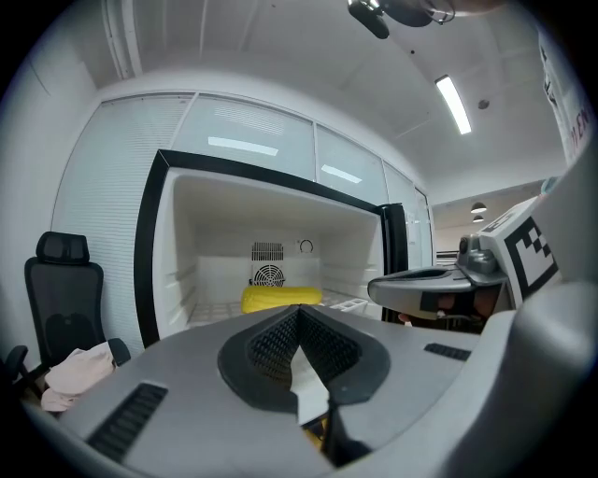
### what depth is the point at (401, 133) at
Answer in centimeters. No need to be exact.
About 185 centimeters

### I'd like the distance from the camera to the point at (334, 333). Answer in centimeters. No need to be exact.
About 7 centimeters

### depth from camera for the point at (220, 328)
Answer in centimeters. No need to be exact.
About 7 centimeters

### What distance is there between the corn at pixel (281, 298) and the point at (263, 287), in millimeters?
About 35 millimeters

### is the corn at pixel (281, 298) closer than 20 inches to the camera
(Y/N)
Y

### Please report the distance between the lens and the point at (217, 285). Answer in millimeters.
About 282 millimeters

